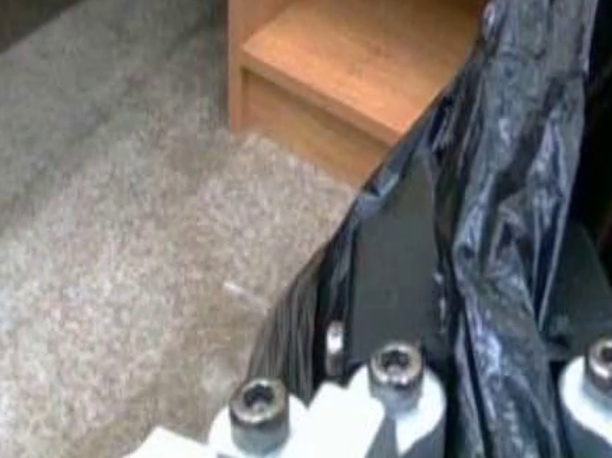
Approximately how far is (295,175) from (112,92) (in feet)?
0.614

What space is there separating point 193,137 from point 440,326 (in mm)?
538

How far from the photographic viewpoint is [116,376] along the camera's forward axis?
468 millimetres

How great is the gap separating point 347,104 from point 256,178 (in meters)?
0.095

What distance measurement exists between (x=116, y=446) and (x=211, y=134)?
25.1 centimetres

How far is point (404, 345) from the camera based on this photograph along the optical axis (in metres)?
0.098

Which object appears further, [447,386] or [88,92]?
[88,92]

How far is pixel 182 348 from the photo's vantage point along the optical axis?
1.576 ft

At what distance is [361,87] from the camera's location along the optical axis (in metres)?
0.563

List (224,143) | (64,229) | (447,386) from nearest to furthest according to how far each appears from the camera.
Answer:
(447,386)
(64,229)
(224,143)

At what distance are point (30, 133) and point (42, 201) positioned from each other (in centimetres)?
7.2

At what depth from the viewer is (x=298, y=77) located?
56.6 cm

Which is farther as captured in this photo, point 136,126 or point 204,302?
point 136,126

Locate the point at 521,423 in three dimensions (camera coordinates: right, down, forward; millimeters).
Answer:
(29, 20, 89)

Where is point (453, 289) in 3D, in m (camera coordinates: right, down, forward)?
(0.022, 0.007, 0.102)

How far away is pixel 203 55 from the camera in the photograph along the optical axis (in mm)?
699

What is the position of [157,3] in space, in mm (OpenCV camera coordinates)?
(-157, -182, 755)

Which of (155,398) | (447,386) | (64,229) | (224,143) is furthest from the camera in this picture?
(224,143)

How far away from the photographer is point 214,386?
0.460m

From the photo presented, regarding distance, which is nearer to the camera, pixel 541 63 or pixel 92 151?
pixel 541 63

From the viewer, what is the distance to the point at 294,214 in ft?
1.852

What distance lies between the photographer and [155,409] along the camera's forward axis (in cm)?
45.1

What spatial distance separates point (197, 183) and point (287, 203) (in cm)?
7.6
